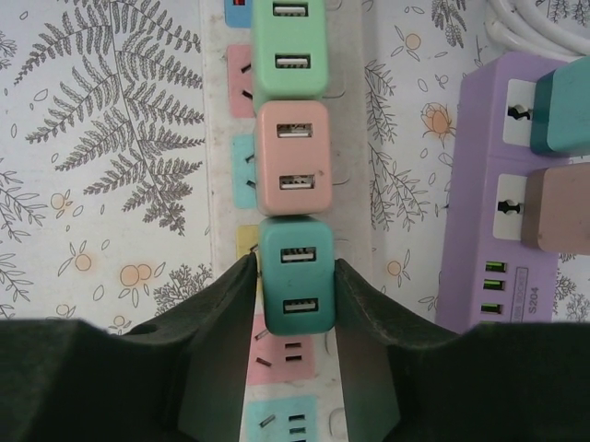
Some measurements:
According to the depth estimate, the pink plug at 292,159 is 126 millimeters from the camera.
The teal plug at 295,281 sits 125 millimeters from the camera.
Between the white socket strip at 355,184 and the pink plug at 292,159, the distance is 58 millimeters.
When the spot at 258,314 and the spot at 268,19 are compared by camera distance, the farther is the spot at 258,314.
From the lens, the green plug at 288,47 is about 124 millimeters away.
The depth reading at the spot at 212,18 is 165 millimeters.
